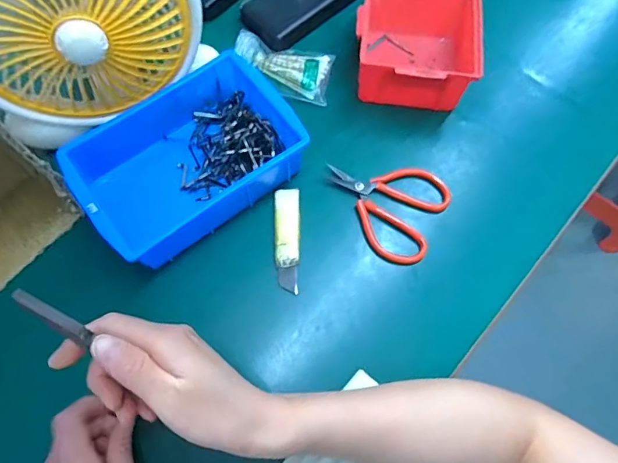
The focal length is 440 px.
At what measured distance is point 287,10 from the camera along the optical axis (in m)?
0.521

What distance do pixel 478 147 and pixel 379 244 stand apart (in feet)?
0.546

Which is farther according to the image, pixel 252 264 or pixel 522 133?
pixel 522 133

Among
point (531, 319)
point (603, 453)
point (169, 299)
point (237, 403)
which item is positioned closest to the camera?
point (237, 403)

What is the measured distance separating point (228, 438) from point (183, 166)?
0.288 m

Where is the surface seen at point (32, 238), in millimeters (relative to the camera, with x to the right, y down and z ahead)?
(-274, 7, 439)

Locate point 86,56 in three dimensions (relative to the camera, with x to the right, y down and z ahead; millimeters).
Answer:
(-186, -147, 372)

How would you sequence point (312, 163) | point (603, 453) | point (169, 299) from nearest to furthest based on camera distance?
point (603, 453) < point (169, 299) < point (312, 163)

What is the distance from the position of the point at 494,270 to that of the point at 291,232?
20.2cm

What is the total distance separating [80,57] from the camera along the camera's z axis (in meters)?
0.371

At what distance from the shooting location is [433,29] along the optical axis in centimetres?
53.5

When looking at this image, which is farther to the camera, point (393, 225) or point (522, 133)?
point (522, 133)

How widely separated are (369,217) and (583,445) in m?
0.254

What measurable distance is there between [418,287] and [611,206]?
1.030 meters

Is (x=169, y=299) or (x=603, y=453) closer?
(x=603, y=453)

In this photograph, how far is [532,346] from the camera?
1448 millimetres

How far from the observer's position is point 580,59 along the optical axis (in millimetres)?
542

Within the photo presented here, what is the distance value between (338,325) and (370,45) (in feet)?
1.097

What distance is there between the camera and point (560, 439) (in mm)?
335

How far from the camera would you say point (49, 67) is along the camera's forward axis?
14.49 inches

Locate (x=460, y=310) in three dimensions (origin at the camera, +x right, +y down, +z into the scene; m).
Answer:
(0.143, 0.075, 0.421)

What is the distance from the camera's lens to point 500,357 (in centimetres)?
147.2

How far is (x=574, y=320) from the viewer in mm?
1404
